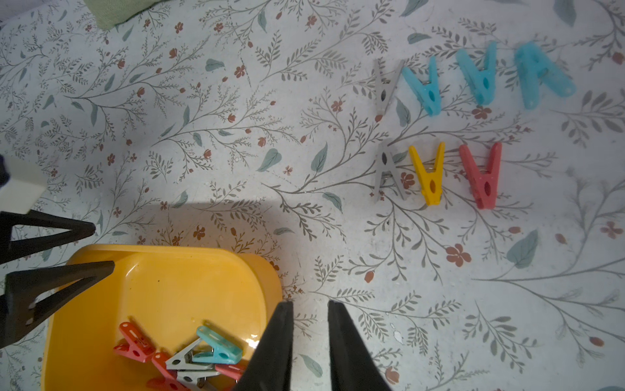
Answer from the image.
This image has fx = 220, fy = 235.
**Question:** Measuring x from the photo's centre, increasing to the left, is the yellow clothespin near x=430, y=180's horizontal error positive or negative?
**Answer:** negative

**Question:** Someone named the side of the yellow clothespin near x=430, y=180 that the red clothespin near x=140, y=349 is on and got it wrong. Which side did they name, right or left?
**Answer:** right

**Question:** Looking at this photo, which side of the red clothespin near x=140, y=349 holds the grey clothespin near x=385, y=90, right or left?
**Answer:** right

